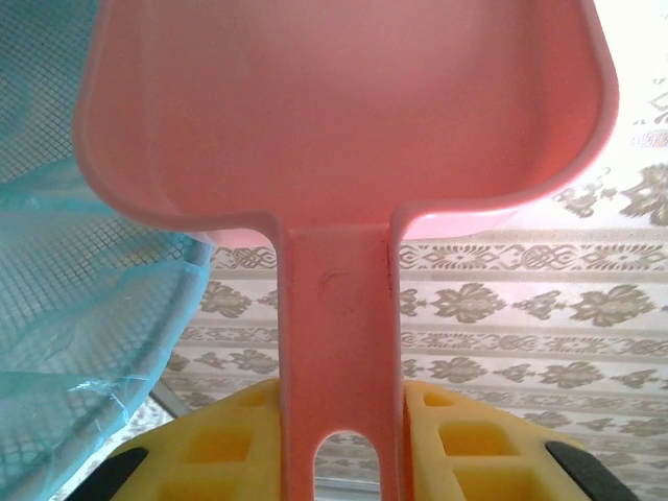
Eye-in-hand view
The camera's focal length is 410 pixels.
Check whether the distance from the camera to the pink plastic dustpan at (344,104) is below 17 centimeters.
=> yes
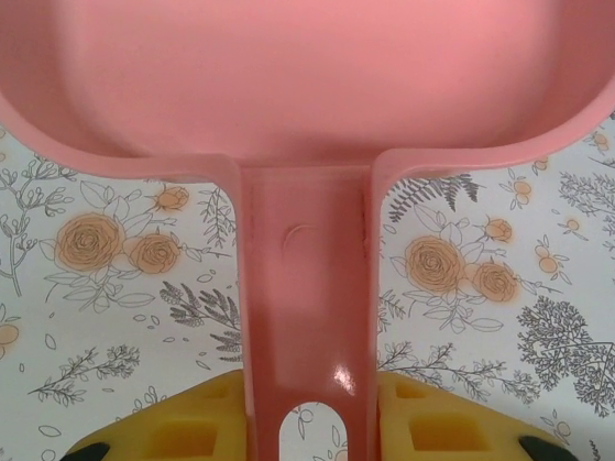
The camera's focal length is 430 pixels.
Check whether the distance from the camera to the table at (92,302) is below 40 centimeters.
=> yes
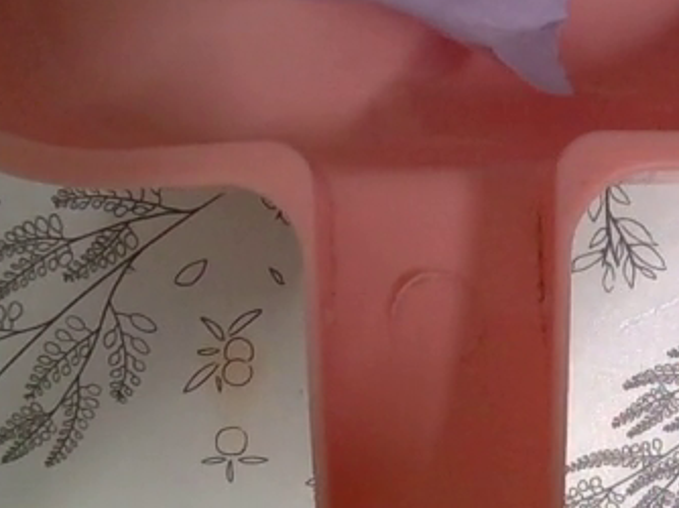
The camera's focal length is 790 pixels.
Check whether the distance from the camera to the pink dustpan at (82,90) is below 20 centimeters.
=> yes
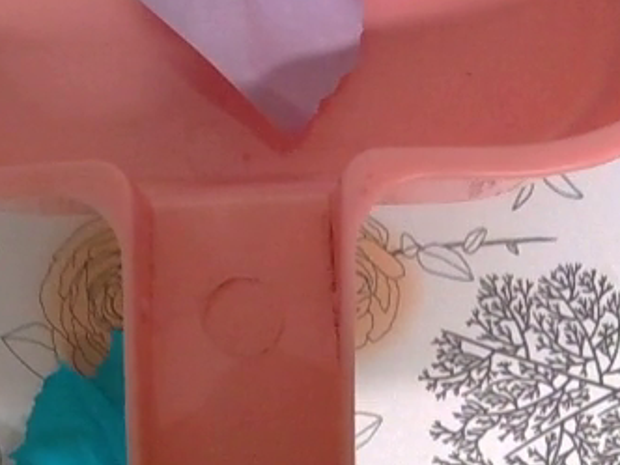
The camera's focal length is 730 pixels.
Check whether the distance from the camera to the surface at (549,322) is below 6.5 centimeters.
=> no
